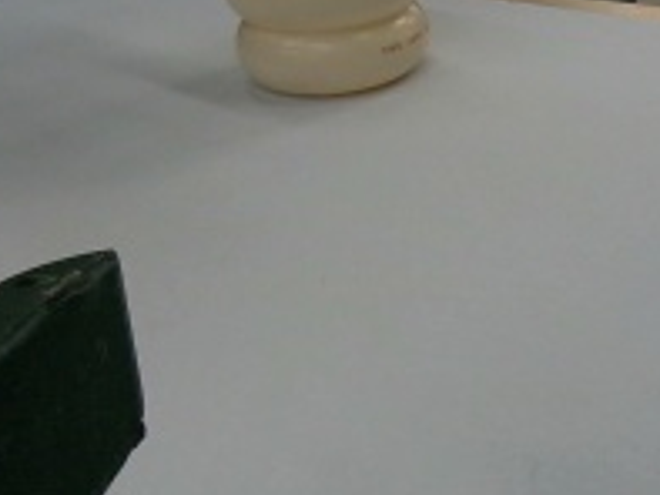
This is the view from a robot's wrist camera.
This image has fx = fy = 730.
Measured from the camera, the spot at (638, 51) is 0.388m away.
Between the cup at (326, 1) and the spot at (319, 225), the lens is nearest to the spot at (319, 225).
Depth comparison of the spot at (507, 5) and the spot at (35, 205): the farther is the spot at (507, 5).
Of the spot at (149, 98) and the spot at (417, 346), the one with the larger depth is the spot at (149, 98).
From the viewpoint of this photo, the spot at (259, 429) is 0.191m away.
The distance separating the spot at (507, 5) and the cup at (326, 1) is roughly 0.192m.
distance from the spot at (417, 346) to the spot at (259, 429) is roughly 0.050m
